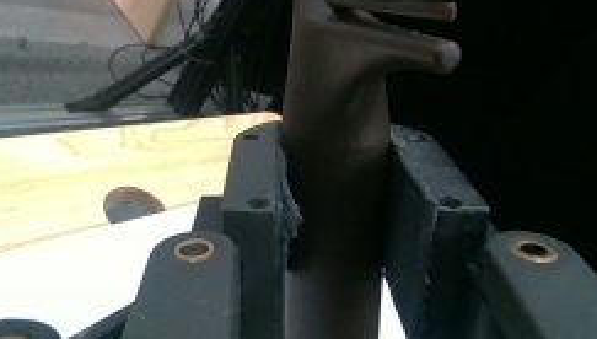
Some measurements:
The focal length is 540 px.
The image puts the surface at (384, 210) at a depth of 3.9 inches.
Of the surface at (475, 28) and the surface at (438, 246), the camera is closer to the surface at (438, 246).
The distance between the lens and the surface at (362, 143) is 3.7 inches.
The distance from the surface at (571, 155) to the surface at (585, 155) is 1.0 inches.
Straight-line distance, the surface at (362, 143) to the surface at (165, 143): 15.4 inches.
The surface at (571, 155) appears at a camera distance of 42.3 inches.
The distance between the lens and the surface at (585, 155) is 41.7 inches.
The distance from the camera to the surface at (165, 143) is 18.2 inches.
